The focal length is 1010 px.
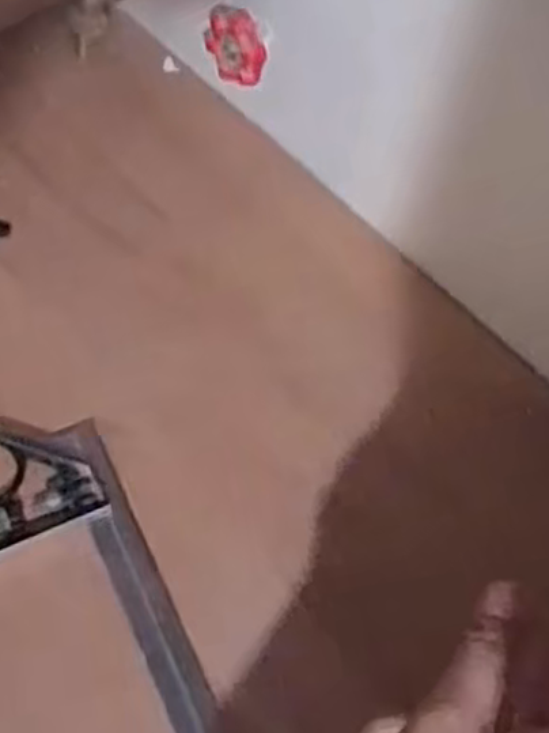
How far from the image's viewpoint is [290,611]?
1.903 ft

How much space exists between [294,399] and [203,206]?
0.549ft

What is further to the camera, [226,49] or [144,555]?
[226,49]

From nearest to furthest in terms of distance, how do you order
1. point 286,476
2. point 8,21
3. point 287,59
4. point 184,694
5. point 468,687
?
1. point 468,687
2. point 184,694
3. point 286,476
4. point 287,59
5. point 8,21

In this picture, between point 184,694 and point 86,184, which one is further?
point 86,184

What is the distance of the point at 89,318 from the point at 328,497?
0.199 metres

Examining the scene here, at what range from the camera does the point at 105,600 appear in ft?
1.865

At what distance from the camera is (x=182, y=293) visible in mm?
686

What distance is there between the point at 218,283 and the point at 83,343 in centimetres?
10.2

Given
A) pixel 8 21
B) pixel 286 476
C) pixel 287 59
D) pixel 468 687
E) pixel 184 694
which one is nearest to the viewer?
pixel 468 687

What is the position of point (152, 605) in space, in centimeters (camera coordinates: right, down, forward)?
(-6.9, 13.4, 56.8)

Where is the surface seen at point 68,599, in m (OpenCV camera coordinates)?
(-0.116, 0.131, 0.568)

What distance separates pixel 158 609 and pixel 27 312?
8.72 inches

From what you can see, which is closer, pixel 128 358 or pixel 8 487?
pixel 8 487

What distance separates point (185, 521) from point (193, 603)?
5.0 centimetres

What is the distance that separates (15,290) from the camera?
0.673 meters

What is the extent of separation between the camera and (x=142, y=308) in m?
0.677

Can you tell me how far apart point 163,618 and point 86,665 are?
49 mm

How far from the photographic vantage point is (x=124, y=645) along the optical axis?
1.832 ft

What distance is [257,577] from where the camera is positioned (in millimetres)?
587

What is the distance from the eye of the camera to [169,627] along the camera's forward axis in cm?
56.4

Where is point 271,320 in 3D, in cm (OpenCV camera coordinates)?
(-0.3, -3.1, 67.8)

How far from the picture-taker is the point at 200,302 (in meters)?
0.683
